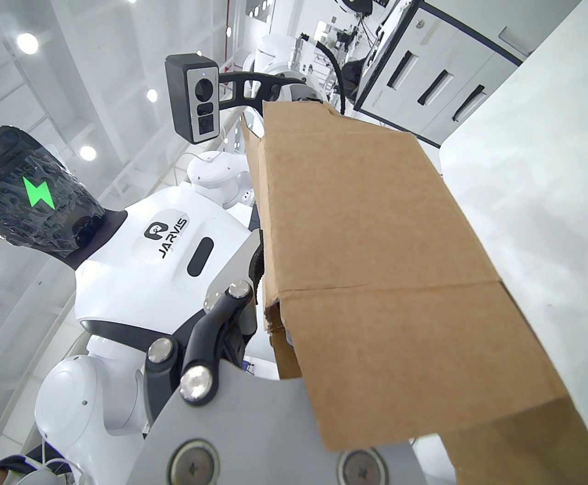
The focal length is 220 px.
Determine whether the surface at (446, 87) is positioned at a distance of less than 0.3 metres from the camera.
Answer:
No
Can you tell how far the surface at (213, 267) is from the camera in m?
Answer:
0.353 metres
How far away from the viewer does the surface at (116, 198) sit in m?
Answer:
4.439 metres
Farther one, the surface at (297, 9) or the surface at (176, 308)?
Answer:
The surface at (297, 9)
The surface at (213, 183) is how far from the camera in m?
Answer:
0.481 metres
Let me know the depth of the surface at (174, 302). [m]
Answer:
0.309 metres
